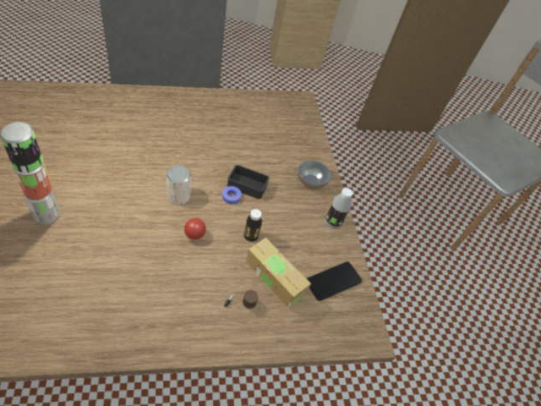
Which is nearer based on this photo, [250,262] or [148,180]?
[250,262]

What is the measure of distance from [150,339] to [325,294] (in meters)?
0.493

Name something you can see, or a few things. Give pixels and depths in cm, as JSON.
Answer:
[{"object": "bowl", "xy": [314, 174], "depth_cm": 153.1}, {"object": "bottle", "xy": [253, 226], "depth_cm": 125.6}, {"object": "can", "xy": [35, 183], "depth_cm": 110.0}]

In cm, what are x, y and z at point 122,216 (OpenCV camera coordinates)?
(-45.0, 4.3, 129.3)

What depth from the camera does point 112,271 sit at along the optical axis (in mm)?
1174

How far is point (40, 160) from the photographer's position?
1072 mm

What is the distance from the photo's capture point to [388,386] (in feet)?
5.764

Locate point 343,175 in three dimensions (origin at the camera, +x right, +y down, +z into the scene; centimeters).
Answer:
(40.8, -15.4, 246.8)

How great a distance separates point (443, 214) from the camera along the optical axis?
7.882 feet

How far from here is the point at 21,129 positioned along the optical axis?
1.008m

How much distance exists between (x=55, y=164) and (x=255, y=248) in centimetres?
72.7

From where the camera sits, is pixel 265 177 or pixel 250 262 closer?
pixel 250 262

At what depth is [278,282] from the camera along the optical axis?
1.171 metres

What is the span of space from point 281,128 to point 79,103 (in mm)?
769

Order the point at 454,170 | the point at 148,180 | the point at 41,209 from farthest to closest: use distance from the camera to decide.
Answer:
the point at 454,170 → the point at 148,180 → the point at 41,209

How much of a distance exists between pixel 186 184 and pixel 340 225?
0.499 meters

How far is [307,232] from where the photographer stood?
1374 mm

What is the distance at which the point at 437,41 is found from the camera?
2319 millimetres
